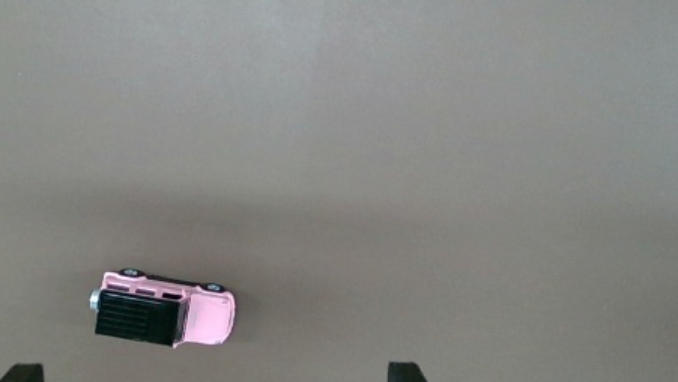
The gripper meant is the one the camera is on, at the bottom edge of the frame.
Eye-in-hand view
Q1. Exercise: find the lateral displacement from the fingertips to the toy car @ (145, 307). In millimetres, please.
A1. left 87 millimetres

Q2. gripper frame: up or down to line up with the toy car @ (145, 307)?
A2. down

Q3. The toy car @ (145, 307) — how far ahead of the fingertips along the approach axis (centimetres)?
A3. 34.2 centimetres

